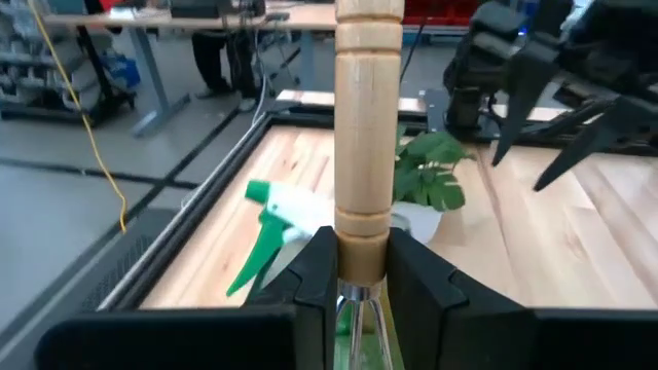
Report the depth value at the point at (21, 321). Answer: about 126.7 centimetres
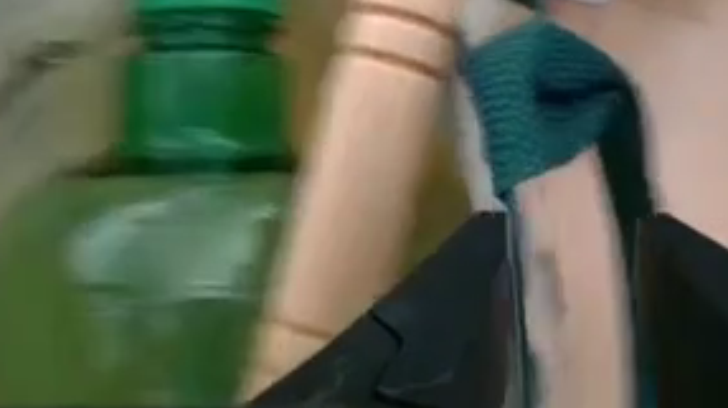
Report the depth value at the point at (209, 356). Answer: about 13.9 centimetres
